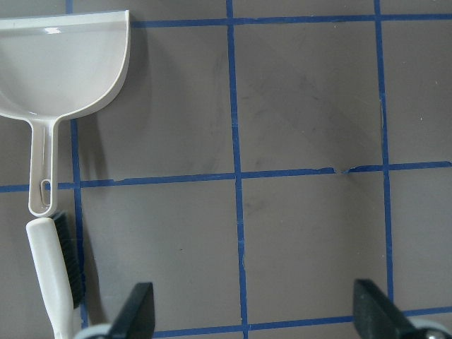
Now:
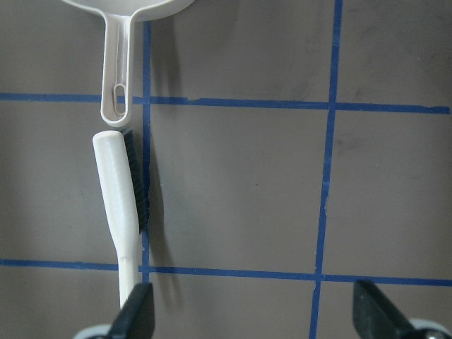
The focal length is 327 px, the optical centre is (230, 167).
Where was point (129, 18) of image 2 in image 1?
[53, 122]
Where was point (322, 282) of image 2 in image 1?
[249, 331]
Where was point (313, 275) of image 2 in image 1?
[240, 326]
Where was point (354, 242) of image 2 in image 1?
[273, 291]
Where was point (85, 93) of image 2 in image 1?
[20, 184]
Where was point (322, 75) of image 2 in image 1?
[226, 151]
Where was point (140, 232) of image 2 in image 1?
[77, 306]
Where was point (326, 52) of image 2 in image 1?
[228, 132]
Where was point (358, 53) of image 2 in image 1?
[253, 131]
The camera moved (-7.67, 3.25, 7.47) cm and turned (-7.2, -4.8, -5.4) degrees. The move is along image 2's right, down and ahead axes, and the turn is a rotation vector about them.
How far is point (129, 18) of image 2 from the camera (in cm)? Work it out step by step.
Same point in image 1: (53, 122)
Lens distortion: small
With the camera's turn undone = (53, 122) rotated by (7.2, 4.8, 5.4) degrees = (89, 67)
Shift in y = 67 - 18 = 49 px
Pixels from centre = 67 - 167 = -100 px
Depth = (focal length × move down - pixels from centre × move ahead) / shift = (327 × 3.25 - (-100) × 7.47) / 49 = (1062.75 - (-747)) / 49 = 1809.75 / 49 = 36.9 cm
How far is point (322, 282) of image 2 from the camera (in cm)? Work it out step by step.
Same point in image 1: (249, 331)
Lens distortion: small
With the camera's turn undone = (249, 331) rotated by (7.2, 4.8, 5.4) degrees = (262, 285)
Shift in x = 262 - 322 = -60 px
Pixels from centre = 262 - 230 = 32 px
Depth = (focal length × move right - pixels from centre × move ahead) / shift = (327 × (-7.67) - 32 × 7.47) / (-60) = (-2508.09 - 239.04) / (-60) = -2747.13 / (-60) = 45.8 cm
